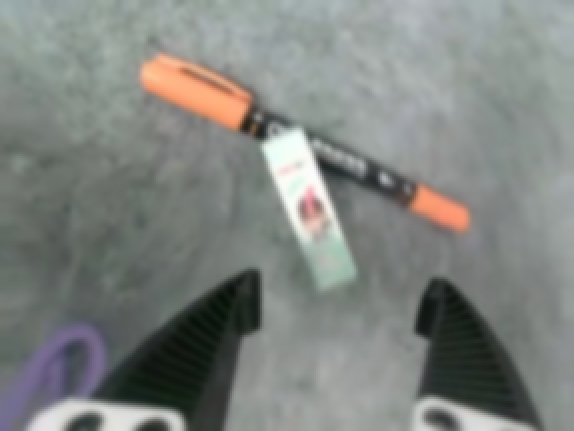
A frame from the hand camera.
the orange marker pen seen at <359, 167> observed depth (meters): 0.158
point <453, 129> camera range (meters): 0.167
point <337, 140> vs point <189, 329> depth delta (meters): 0.058
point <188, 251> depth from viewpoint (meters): 0.160
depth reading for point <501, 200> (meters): 0.172
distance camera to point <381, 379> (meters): 0.176
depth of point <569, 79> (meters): 0.169
